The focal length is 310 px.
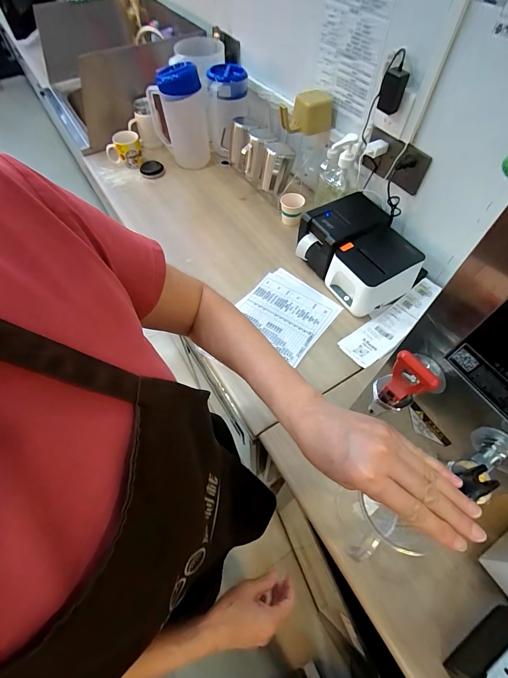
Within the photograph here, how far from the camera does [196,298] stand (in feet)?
1.306

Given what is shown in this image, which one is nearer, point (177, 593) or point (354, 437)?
point (354, 437)

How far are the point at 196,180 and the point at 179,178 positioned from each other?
63mm

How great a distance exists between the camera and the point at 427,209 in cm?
76.5

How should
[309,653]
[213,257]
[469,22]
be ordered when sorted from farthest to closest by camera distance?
[309,653] > [213,257] > [469,22]

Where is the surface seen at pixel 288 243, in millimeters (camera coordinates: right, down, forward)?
(100, -279, 918)

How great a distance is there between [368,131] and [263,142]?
1.038 ft

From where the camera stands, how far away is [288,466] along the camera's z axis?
22.80 inches

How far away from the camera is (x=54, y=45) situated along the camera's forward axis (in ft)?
4.488

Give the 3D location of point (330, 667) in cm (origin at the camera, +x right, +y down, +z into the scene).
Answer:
(26.9, 115.6, 110.8)

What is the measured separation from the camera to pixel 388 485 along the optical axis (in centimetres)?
24.7

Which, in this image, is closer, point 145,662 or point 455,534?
point 455,534

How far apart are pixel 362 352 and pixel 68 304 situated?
0.627 meters

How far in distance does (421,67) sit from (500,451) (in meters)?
0.728

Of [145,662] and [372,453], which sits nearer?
[372,453]

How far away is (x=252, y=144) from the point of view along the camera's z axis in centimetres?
94.0

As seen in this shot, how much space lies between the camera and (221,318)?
39.0cm

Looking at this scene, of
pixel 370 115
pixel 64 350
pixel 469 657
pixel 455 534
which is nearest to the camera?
pixel 64 350

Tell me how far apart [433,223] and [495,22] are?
354 mm

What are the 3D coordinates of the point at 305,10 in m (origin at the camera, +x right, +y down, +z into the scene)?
(0.144, -0.914, 0.876)

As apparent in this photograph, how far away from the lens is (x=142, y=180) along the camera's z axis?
110.3 cm

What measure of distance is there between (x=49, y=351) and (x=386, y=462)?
258 mm

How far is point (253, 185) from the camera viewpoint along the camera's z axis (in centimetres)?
107.2
